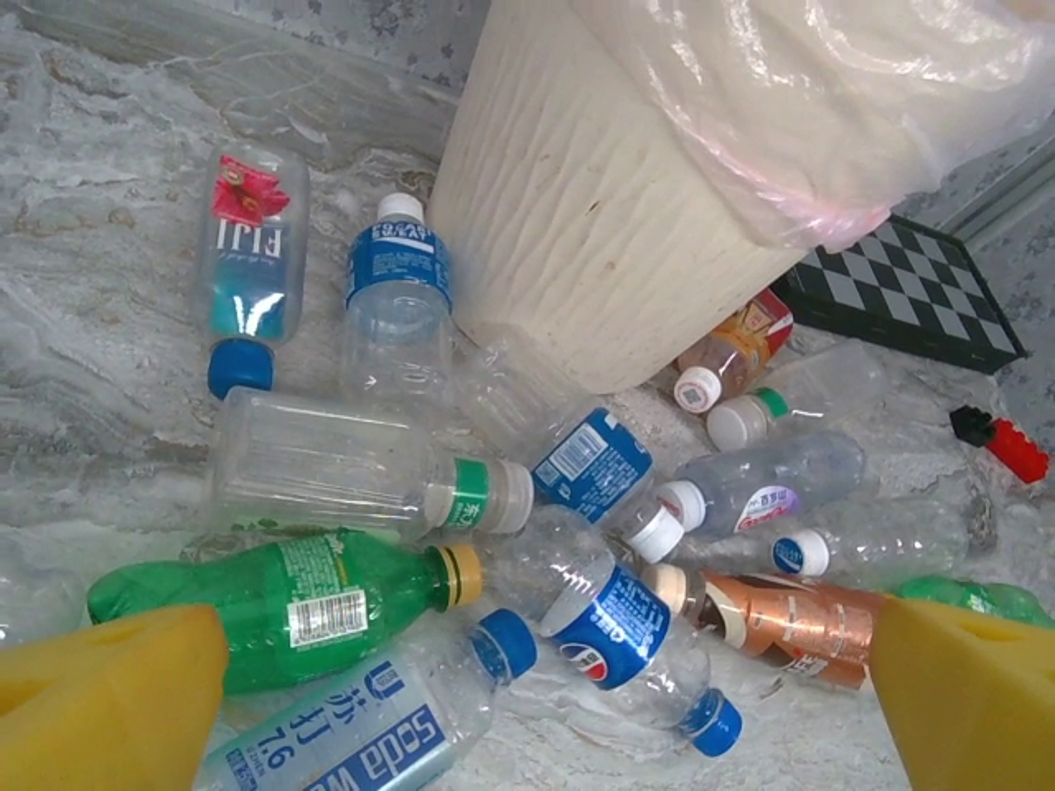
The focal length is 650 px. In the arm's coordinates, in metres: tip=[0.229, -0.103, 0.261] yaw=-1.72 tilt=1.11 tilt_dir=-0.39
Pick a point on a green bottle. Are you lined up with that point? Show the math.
Green bottle: pixel (305, 605)
Where the gripper would land if lowered straight down: (322, 761)
Error right in the image ≈ -0.016 m
Error up in the image ≈ 0.054 m
Image right, in the arm's axes = (cos(yaw), sin(yaw)) = (cos(-1.72), sin(-1.72)) = (-0.149, -0.989)
Image up, in the arm's axes = (-sin(yaw), cos(yaw)) = (0.989, -0.149)
Move = error right * image right + error up * image up = -0.016 * (-0.149, -0.989) + 0.054 * (0.989, -0.149) = (0.056, 0.008) m
New position = tip + move = (0.229, -0.103) + (0.056, 0.008) = (0.285, -0.095) m
Length of the move = sqrt(0.056^2 + 0.008^2) = 0.057 m
Lined up (within 0.02 m)? 0.057 >= 0.02, so no
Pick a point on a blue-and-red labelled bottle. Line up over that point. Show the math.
Blue-and-red labelled bottle: pixel (254, 198)
Where the gripper would land if lowered straight down: (322, 761)
Error right in the image ≈ -0.088 m
Error up in the image ≈ 0.277 m
Image right, in the arm's axes = (cos(yaw), sin(yaw)) = (cos(-1.72), sin(-1.72)) = (-0.149, -0.989)
Image up, in the arm's axes = (-sin(yaw), cos(yaw)) = (0.989, -0.149)
Move = error right * image right + error up * image up = -0.088 * (-0.149, -0.989) + 0.277 * (0.989, -0.149) = (0.287, 0.046) m
New position = tip + move = (0.229, -0.103) + (0.287, 0.046) = (0.516, -0.057) m
Length of the move = sqrt(0.287^2 + 0.046^2) = 0.291 m
Lined up before moving (within 0.02 m)? 0.291 >= 0.02, so no
